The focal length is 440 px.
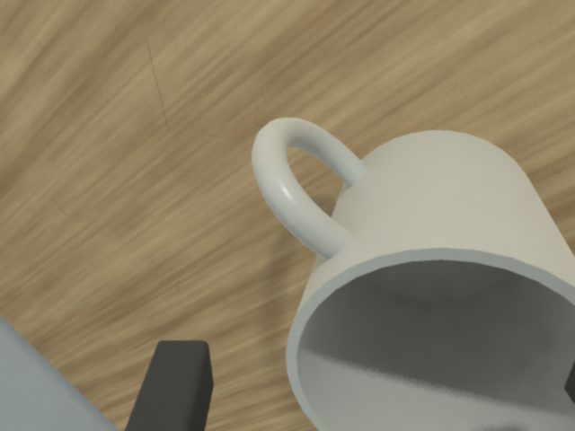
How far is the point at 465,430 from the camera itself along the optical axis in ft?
0.457

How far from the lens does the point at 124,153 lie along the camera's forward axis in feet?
0.690

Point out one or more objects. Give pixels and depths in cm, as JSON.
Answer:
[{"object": "mug", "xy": [424, 312], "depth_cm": 19.3}]

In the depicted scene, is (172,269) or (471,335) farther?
(172,269)

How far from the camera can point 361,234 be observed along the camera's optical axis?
114 mm

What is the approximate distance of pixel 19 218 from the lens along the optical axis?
24.7 centimetres

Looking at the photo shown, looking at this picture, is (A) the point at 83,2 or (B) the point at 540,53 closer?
(B) the point at 540,53

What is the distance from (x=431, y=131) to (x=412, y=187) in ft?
0.174

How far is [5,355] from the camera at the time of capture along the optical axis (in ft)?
1.679

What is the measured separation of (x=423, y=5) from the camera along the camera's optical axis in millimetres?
153

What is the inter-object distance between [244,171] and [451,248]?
0.396 ft

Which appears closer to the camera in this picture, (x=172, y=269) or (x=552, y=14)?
(x=552, y=14)

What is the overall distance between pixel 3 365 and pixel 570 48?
59.3cm

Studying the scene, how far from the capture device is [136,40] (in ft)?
0.603

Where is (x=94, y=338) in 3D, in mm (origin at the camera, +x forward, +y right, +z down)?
(277, -120, 77)

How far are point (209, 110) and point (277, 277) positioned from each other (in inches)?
3.39

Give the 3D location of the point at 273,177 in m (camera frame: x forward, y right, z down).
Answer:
(0.115, -0.004, -0.010)

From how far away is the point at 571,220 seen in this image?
0.173 m
